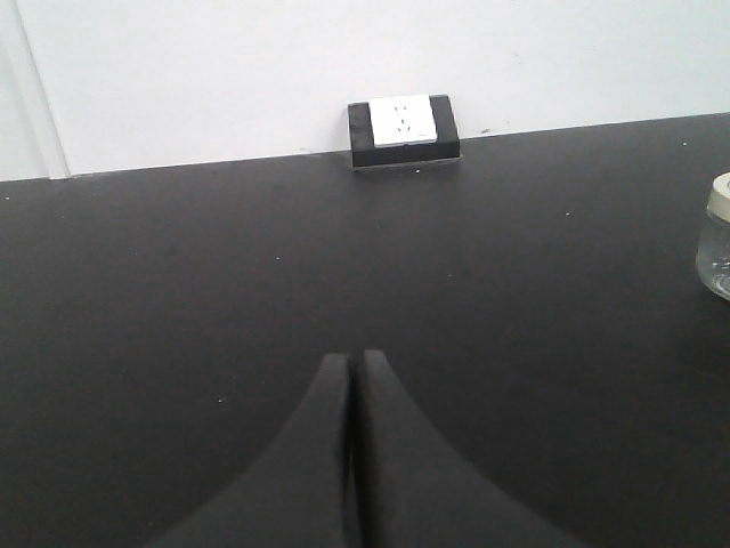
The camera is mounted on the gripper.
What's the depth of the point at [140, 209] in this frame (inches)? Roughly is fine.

27

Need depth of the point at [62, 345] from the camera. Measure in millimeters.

424

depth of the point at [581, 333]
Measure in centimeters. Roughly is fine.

39

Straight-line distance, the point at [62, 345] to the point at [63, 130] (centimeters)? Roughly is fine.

48

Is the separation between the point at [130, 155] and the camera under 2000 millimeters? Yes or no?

Yes.

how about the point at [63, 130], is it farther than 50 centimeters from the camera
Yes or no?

Yes.

